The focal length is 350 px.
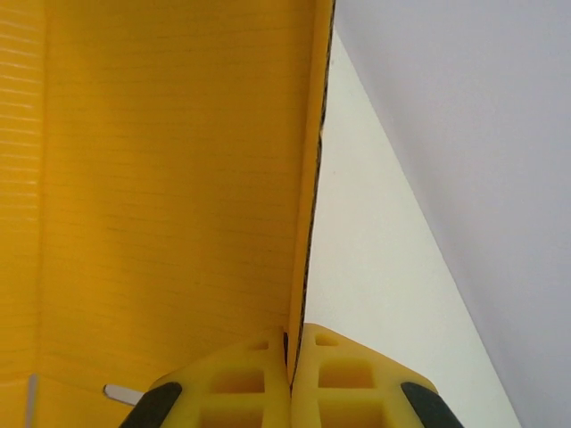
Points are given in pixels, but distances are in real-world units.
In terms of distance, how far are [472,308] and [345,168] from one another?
0.263 m

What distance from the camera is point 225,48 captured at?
110 mm

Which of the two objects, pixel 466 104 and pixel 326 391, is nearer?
pixel 326 391

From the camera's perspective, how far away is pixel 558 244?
1.254 feet

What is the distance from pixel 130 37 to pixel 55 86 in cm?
3.5

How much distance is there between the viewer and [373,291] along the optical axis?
1.083ft

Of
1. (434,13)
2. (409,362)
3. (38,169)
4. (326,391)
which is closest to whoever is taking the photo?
(326,391)

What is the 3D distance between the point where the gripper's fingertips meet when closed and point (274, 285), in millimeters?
22

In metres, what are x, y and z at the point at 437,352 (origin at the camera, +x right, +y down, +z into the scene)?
(0.162, 0.150, 0.373)

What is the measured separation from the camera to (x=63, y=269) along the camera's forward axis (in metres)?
0.130

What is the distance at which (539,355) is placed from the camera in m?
0.419

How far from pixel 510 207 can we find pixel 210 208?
0.405 m

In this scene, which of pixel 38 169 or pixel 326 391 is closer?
pixel 326 391

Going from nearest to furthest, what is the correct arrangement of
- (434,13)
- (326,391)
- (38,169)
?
1. (326,391)
2. (38,169)
3. (434,13)

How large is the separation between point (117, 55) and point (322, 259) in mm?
219

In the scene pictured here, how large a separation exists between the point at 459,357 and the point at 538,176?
0.222m

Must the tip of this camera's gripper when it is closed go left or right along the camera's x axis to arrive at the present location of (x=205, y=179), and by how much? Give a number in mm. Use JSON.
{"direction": "left", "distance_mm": 28}

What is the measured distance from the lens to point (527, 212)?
15.46 inches

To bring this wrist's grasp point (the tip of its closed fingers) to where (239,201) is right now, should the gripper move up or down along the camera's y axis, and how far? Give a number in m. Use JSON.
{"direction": "up", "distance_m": 0.040}

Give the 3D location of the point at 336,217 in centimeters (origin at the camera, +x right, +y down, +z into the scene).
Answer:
(4.7, 0.4, 33.0)

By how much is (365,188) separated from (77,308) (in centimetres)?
30.8

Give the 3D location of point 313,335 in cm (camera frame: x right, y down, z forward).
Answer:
(0.6, 3.0, 8.4)

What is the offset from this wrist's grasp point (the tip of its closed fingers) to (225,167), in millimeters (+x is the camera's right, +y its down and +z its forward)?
(-21, -51, 19)

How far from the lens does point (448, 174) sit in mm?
435

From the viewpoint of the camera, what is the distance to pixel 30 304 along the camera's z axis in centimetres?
13.3

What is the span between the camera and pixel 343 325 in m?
0.288

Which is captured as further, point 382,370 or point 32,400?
point 32,400
